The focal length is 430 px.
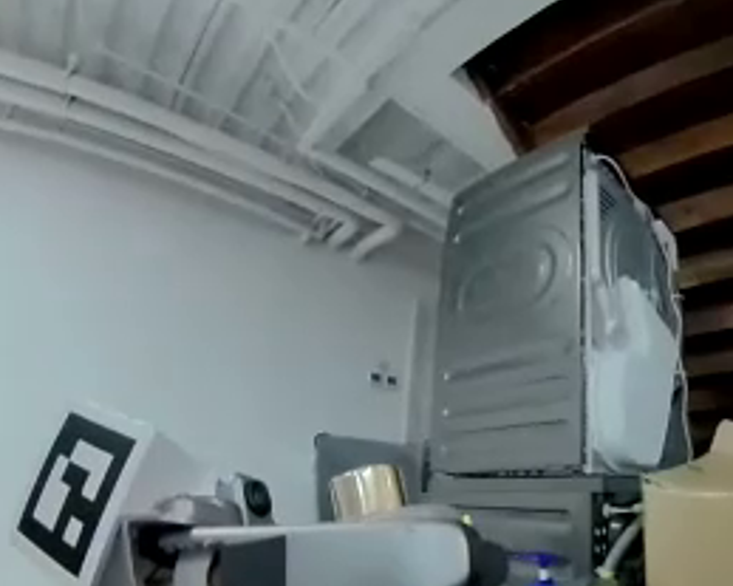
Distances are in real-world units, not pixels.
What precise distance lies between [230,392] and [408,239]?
5.094ft

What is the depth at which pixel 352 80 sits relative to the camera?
178.7 centimetres

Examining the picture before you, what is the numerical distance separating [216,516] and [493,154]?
2.099 m

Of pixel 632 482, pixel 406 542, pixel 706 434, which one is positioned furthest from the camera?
pixel 706 434

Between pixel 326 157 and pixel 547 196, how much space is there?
4.605ft

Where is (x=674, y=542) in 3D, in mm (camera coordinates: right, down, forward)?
(272, 227, 278)

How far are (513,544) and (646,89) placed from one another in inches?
63.45

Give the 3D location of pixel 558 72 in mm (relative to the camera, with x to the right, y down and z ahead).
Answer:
(645, -898, 1578)

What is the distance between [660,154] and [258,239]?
2085mm

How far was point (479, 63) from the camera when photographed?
5.911ft

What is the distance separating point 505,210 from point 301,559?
43.35 inches

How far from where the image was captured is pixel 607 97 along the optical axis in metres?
1.519

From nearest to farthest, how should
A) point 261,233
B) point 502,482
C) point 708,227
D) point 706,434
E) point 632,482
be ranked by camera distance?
point 632,482, point 502,482, point 708,227, point 706,434, point 261,233

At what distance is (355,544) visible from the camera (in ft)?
0.370

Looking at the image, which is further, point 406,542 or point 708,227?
point 708,227

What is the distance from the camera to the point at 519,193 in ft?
3.579

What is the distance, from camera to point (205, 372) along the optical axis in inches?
90.79

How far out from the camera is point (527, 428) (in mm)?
809

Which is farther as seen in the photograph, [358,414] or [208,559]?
[358,414]

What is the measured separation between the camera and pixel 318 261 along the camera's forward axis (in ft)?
9.195

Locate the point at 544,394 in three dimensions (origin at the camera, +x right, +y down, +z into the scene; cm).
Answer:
(34.6, 19.6, 80.2)

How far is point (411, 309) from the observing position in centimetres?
300.7

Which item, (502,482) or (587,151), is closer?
(502,482)
